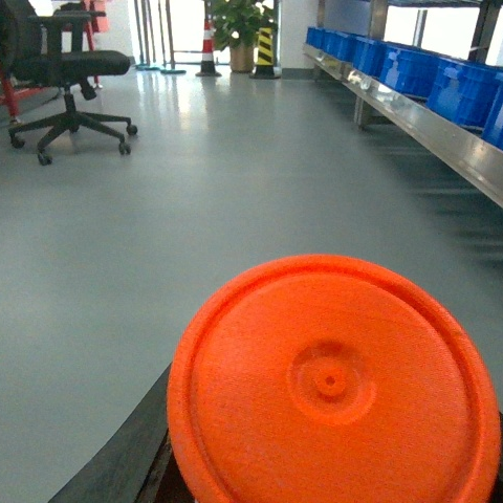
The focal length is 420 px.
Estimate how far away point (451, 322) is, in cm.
6.8
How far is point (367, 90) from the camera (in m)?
1.944
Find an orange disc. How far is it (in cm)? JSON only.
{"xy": [326, 385], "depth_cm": 6.4}
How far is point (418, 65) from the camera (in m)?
1.549
